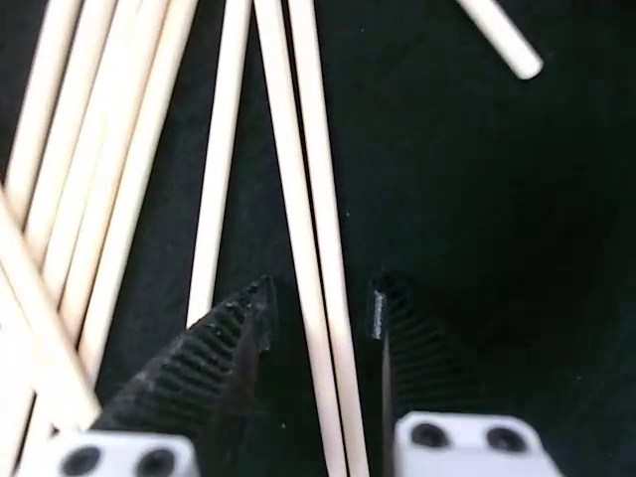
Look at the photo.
Does the surface at (466,374) or the surface at (431,121) sit farther from the camera? Answer: The surface at (431,121)
What's the difference between how far the surface at (590,400) is and how far the surface at (112,435) is from the camera? Use m. Answer: 0.063m
Depth reading at the surface at (17,49)? Use m. Answer: 0.102m
What's the distance from my viewpoint to the surface at (213,339)? Use m. Answer: 0.102m
The surface at (207,278) — depth? Use m. Answer: 0.117m
Report the point-to-point distance between the surface at (112,435) and the surface at (431,121). Use m. Answer: 0.098m
Find the distance between the surface at (207,278) and the surface at (213,339). Use m. Answer: 0.020m
